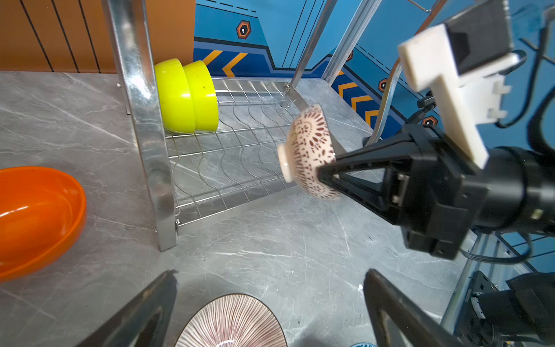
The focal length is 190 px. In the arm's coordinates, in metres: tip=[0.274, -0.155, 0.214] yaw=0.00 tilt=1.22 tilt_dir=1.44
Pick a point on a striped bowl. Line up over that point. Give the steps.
Striped bowl: pixel (230, 324)
Going straight down, the gripper lands at: (218, 321)
Offset right in the picture ~ 0.015 m
Offset up in the picture ~ -0.002 m
Picture right, in the arm's axes = (cos(yaw), sin(yaw)) = (cos(0.00), sin(0.00)) = (1.000, 0.000)
Picture up, in the arm's axes = (-sin(yaw), cos(yaw)) = (0.000, 1.000)
Move = offset right * picture right + offset up * picture up = 0.015 * (1.000, 0.000) + (-0.002) * (0.000, 1.000) = (0.015, -0.002) m
Target = tip + move = (0.274, -0.155) + (0.015, -0.002) = (0.289, -0.157) m
Distance to move = sqrt(0.015**2 + (-0.002)**2) = 0.015 m
Lined up to begin with (within 0.02 m)? 0.015 < 0.02, so yes
